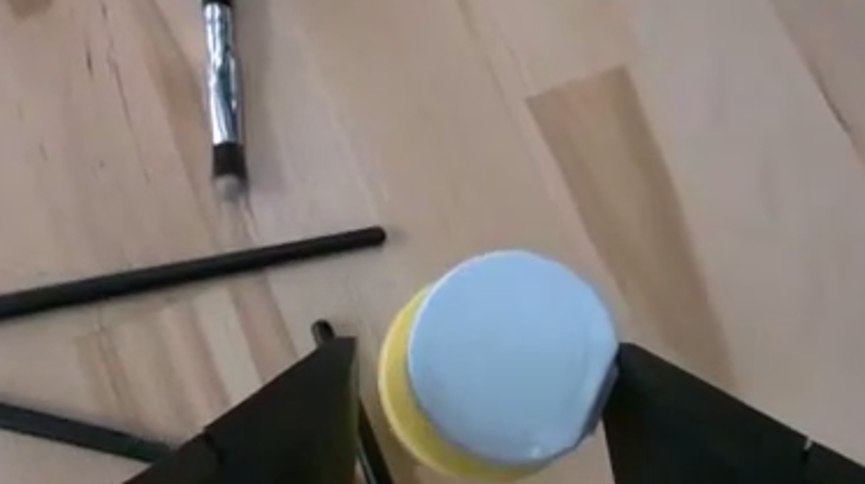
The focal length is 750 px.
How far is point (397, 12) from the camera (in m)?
0.220
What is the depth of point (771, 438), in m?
0.074
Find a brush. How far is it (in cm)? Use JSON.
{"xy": [10, 306], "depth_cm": 18.8}
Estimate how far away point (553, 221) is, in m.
0.206
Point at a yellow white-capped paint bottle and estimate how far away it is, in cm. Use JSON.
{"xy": [499, 341], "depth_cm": 9.5}
